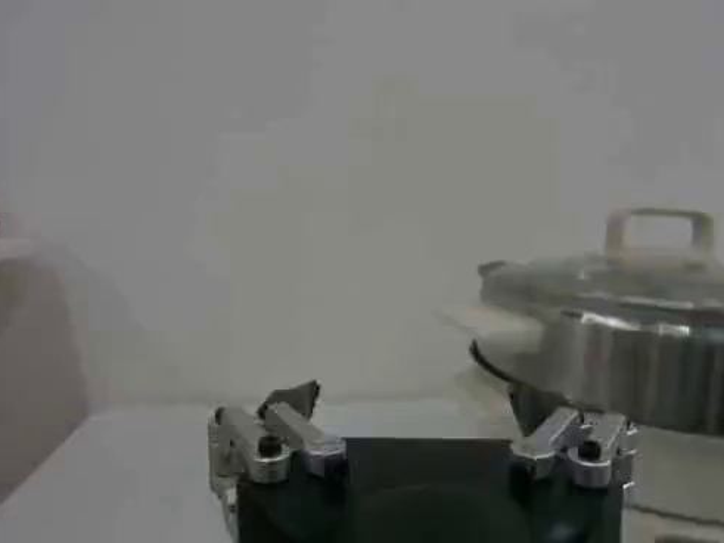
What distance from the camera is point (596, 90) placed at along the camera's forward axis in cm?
63.8

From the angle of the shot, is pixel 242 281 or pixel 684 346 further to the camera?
pixel 242 281

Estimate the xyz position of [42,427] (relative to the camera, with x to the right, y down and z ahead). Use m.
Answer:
(-0.419, 0.204, 0.661)

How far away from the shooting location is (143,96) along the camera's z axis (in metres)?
0.60

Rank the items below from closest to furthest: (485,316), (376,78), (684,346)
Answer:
(684,346), (485,316), (376,78)

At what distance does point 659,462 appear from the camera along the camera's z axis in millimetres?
281

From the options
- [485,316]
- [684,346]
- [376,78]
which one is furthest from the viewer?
[376,78]

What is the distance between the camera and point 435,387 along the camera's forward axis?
69.3 cm

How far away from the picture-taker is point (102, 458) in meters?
0.52

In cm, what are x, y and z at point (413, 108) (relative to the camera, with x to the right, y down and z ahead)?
(6.7, -21.0, 62.5)

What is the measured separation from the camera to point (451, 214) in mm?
653

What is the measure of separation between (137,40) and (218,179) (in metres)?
0.18

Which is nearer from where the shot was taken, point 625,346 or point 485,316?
point 625,346

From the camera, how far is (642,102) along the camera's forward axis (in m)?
0.65

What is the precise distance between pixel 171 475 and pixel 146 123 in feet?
1.33

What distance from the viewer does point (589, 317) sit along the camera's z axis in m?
0.28

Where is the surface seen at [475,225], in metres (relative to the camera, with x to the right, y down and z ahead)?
(0.156, -0.063, 0.658)

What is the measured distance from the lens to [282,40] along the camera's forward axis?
60.1 cm

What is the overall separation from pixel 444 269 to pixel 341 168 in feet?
0.64

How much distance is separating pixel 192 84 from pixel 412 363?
1.505 feet

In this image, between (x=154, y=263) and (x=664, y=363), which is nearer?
(x=664, y=363)

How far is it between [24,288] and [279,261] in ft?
1.03

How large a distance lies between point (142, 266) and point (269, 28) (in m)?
0.34
